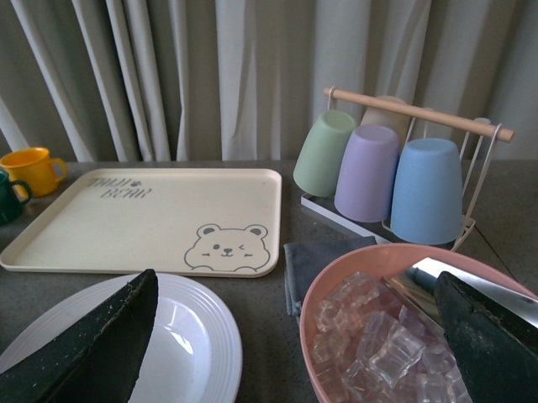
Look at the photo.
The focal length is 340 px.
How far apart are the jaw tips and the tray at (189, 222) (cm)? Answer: 44 centimeters, roughly.
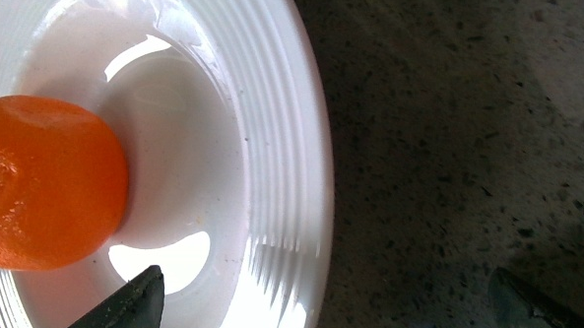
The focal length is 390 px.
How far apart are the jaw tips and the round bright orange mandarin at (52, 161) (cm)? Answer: 11 centimeters, roughly.
